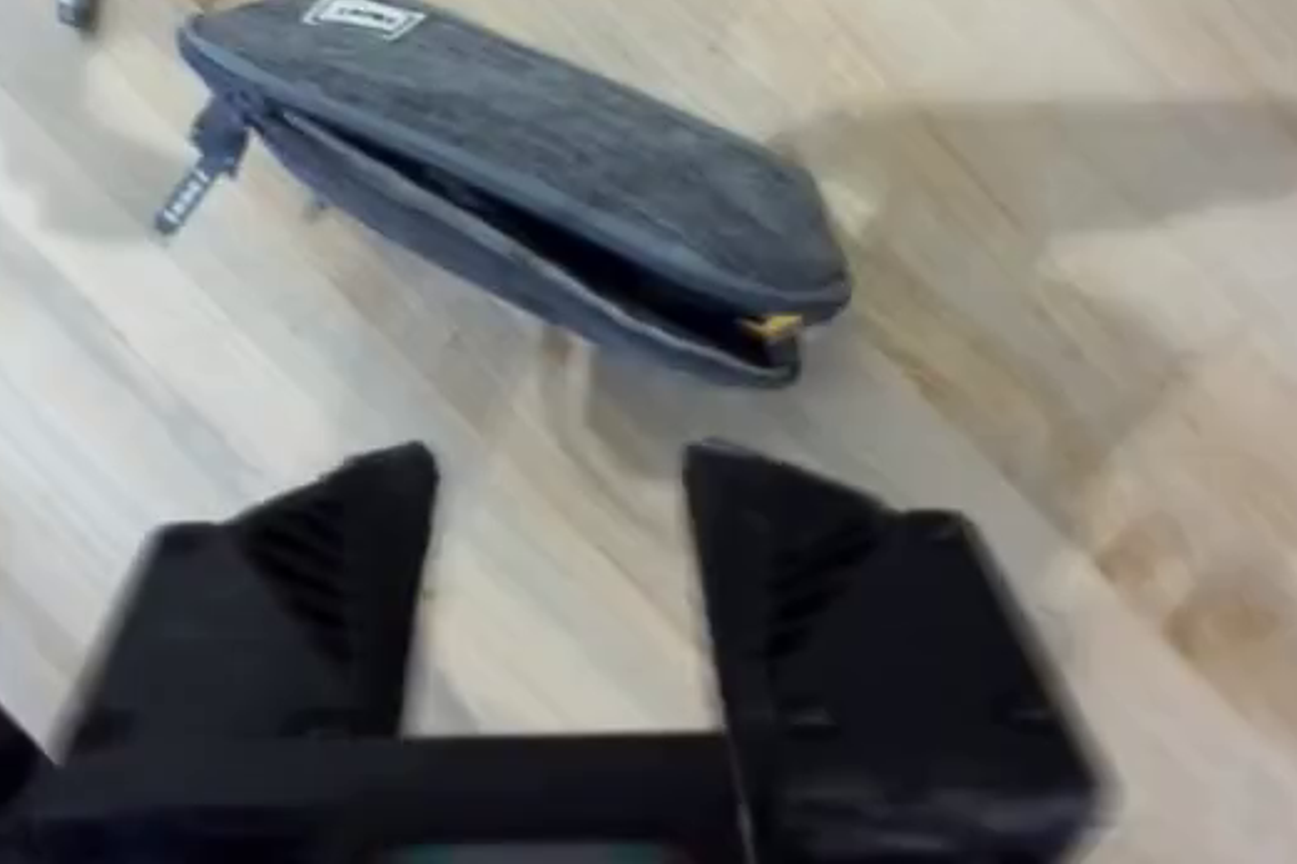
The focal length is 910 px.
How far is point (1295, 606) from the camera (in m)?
0.318
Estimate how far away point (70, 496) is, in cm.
44.4
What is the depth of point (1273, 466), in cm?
30.9
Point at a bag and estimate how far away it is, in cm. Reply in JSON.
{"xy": [611, 212], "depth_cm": 25.3}
